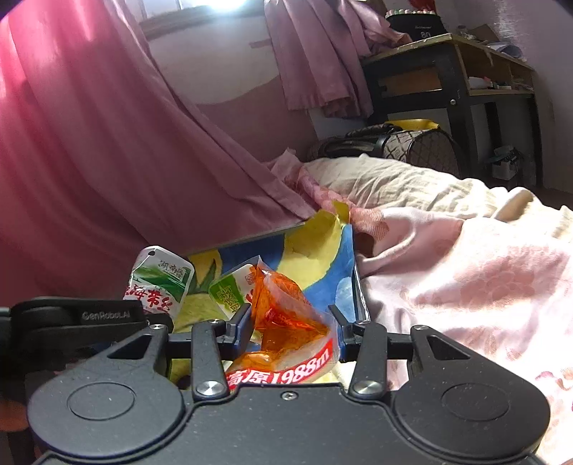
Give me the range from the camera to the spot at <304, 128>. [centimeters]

70.8 centimeters.

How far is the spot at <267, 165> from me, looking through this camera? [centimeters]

55.1 centimeters.

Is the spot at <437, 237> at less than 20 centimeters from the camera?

No.

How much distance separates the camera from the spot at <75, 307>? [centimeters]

9.7 centimeters.

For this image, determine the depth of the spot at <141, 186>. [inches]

19.8 inches.

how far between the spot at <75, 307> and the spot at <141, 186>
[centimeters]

48.4 centimeters.

